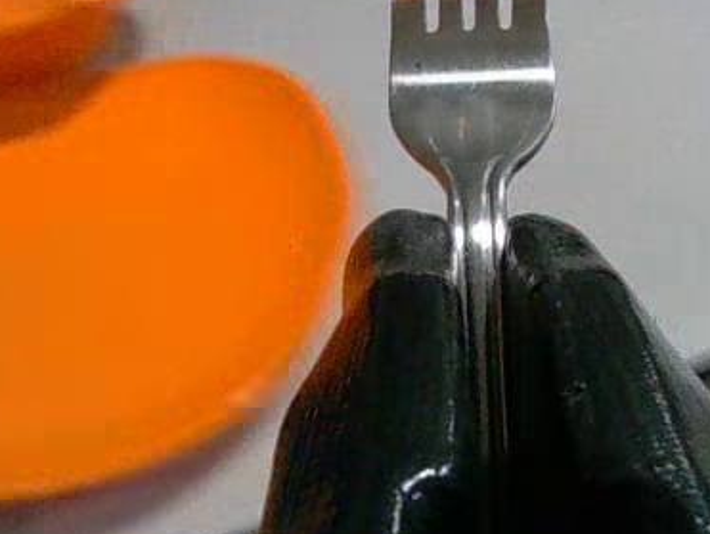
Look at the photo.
Pixel x=645, y=374 sits 6 centimetres from the camera.
The silver fork at pixel x=471, y=102 sits 11 centimetres from the camera.
Pixel x=8, y=265 sits 27 centimetres from the camera.
Pixel x=69, y=125 sits 32 centimetres from the camera.
